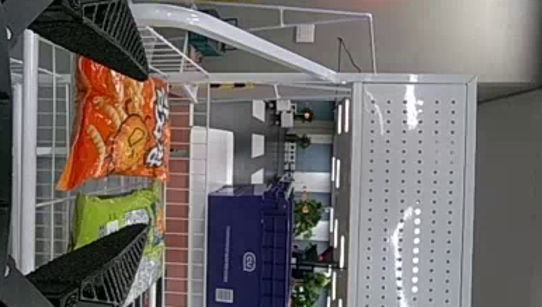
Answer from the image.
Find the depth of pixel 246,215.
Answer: 46 inches
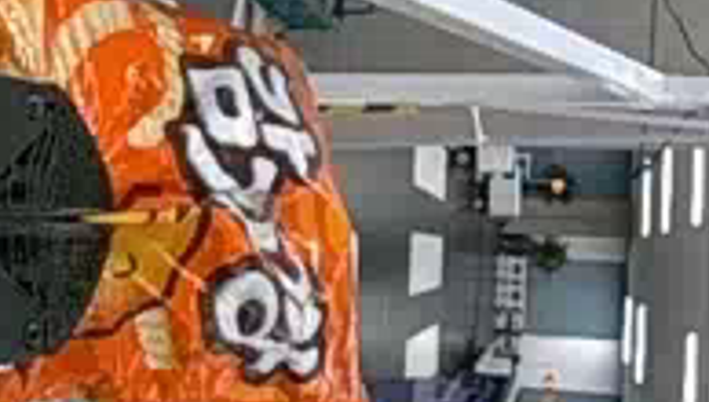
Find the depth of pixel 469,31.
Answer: 13 inches
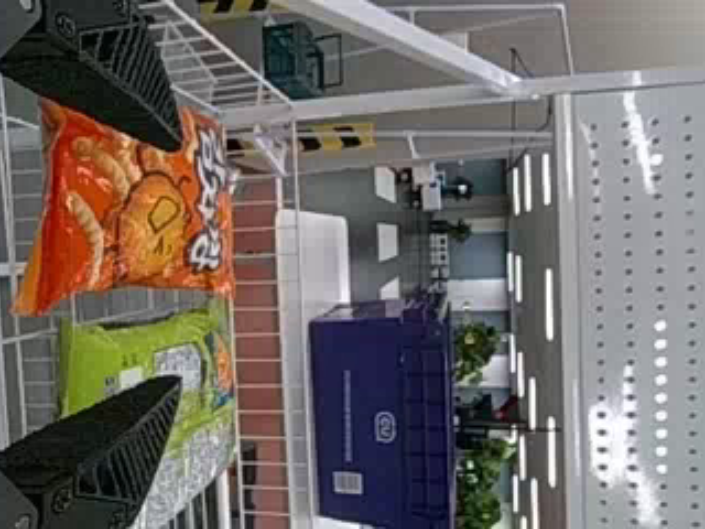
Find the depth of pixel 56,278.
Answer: 10 inches
